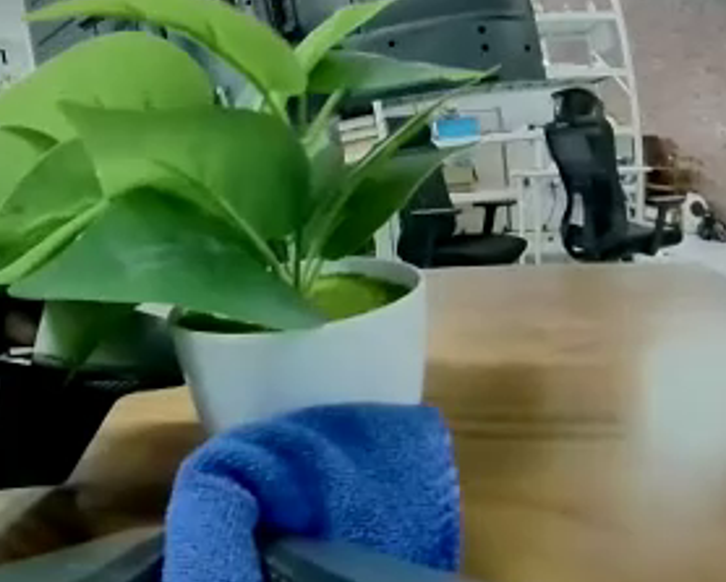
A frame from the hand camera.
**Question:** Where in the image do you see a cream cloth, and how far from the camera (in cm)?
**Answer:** I can't spot any cream cloth.

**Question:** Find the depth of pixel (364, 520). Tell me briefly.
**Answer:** Roughly 10.4 centimetres.

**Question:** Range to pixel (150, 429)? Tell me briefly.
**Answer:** It's roughly 20.1 centimetres from the lens.

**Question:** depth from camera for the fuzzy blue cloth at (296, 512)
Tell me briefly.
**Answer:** Approximately 9.6 centimetres.

